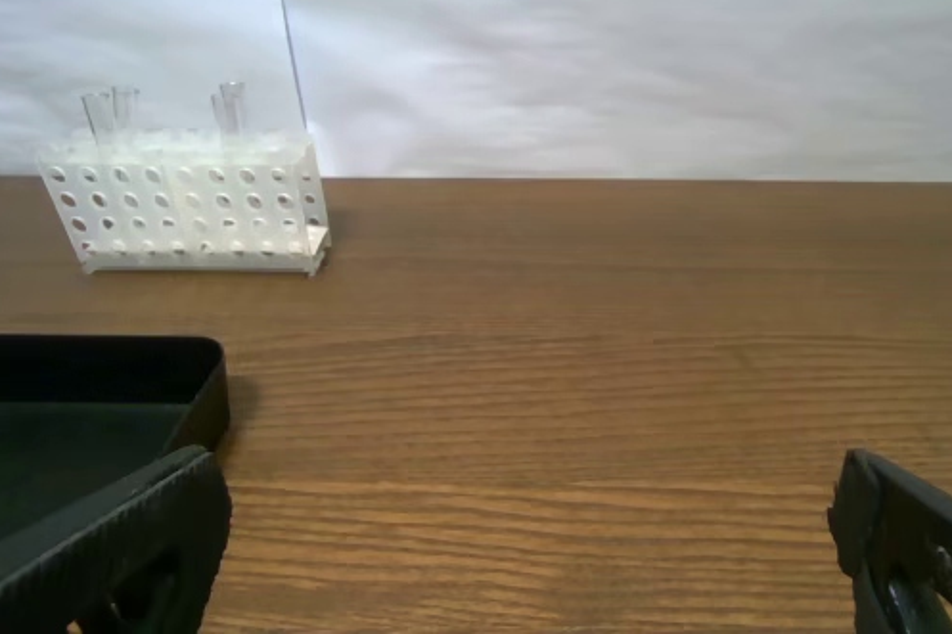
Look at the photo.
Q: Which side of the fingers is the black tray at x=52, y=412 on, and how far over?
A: left: 267mm
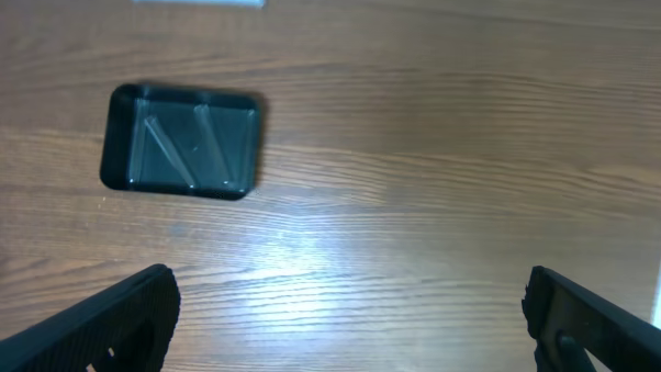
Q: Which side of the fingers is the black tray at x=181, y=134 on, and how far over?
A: left: 227mm
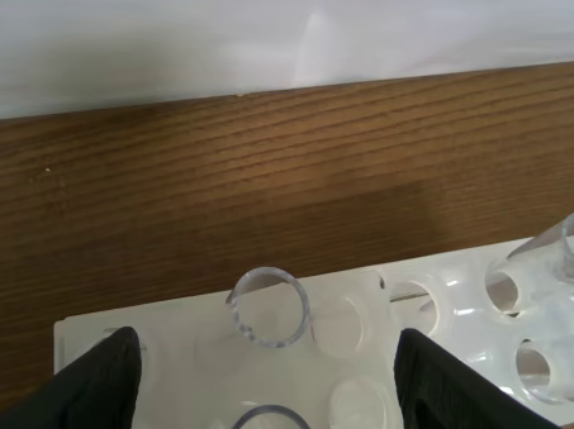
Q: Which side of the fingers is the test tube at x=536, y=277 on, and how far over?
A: right: 84mm
